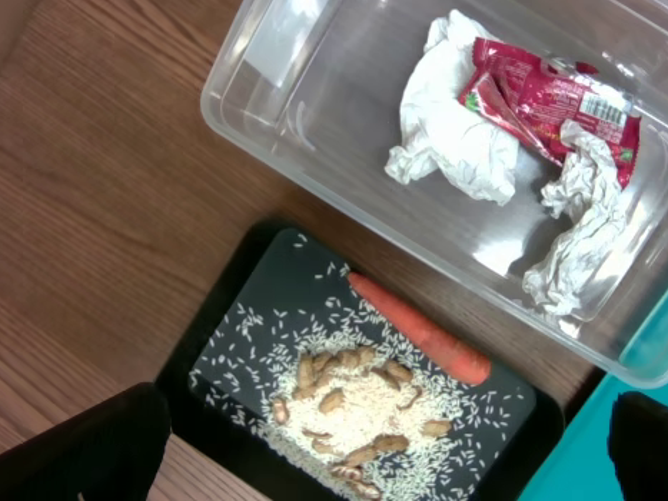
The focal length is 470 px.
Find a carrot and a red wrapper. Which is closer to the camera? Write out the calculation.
Carrot: at (457, 358), depth ≈ 34.4 cm
Red wrapper: at (527, 93), depth ≈ 30.9 cm
Comparison: 30.9 < 34.4
Answer: red wrapper
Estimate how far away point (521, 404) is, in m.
0.37
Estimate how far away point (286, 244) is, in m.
0.37
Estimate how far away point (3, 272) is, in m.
0.39
